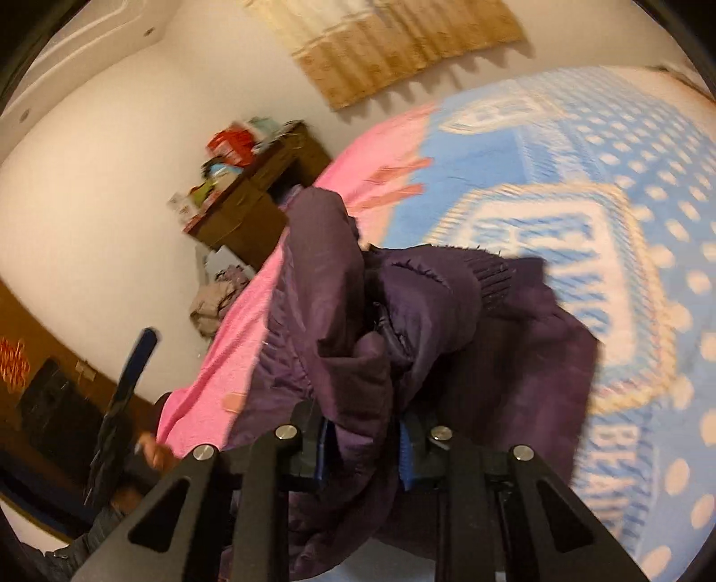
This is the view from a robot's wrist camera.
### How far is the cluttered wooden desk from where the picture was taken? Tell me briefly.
I'd say 1.43 meters.

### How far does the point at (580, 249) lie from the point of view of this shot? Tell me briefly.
The camera is 0.23 meters from the point at (580, 249).

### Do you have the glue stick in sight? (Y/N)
N

